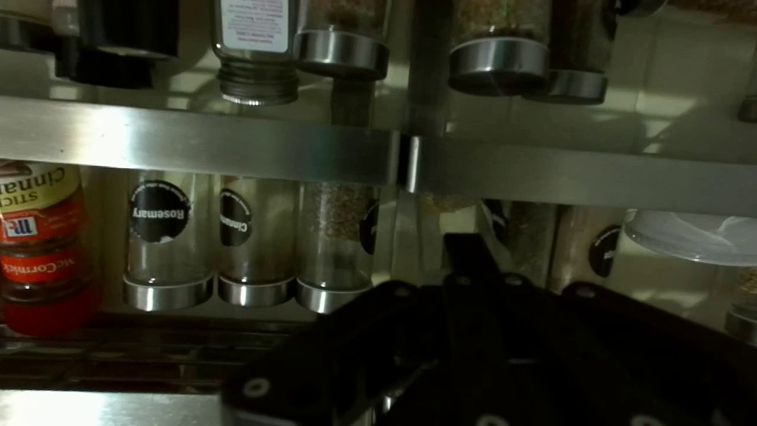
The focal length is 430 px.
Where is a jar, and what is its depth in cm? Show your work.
Pixel: (500, 33)
Endpoints: (455, 46), (548, 48)
Size in pixels = √((548 - 455)² + (48 - 46)²) = 93 px
Physical size ≈ 3.9 cm
Depth = focal length · physical size / size in pixels = 430 · 3.9 / 93 = 18.0 cm
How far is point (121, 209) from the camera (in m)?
0.257
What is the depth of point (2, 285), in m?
0.224
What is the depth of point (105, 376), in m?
0.213
